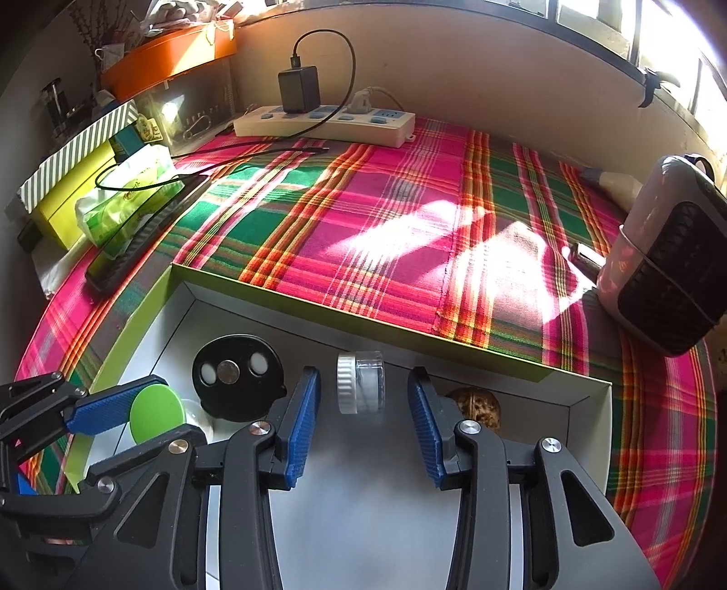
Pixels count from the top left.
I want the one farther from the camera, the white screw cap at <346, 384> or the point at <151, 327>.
point at <151, 327>
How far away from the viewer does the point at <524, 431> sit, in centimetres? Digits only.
11.2
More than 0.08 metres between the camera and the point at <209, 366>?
Yes
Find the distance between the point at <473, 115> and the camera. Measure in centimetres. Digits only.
31.9
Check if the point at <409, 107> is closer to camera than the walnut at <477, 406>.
No
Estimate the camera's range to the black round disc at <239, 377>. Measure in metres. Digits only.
0.109
